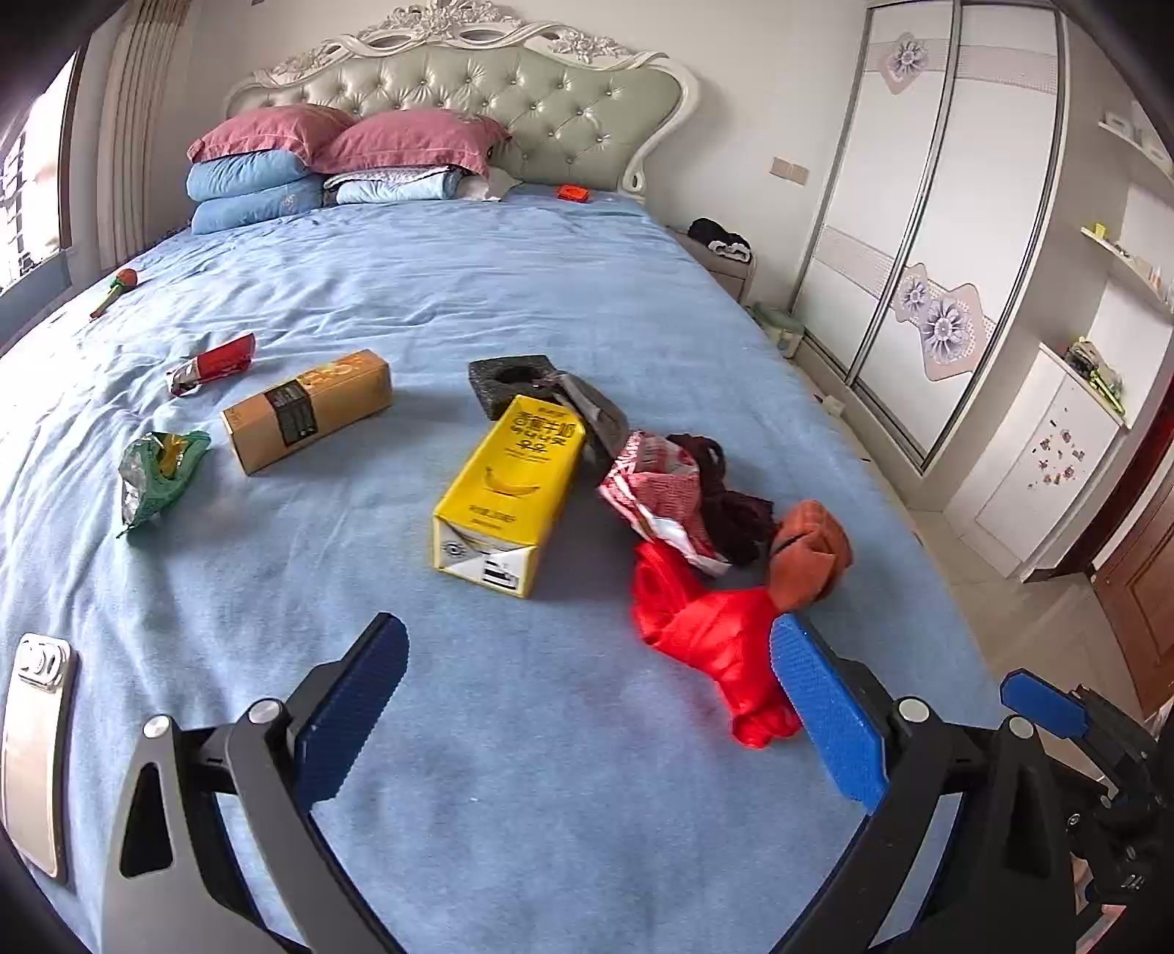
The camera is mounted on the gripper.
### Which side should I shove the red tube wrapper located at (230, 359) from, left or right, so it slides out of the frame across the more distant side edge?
left

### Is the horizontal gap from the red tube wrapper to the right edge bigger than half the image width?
yes

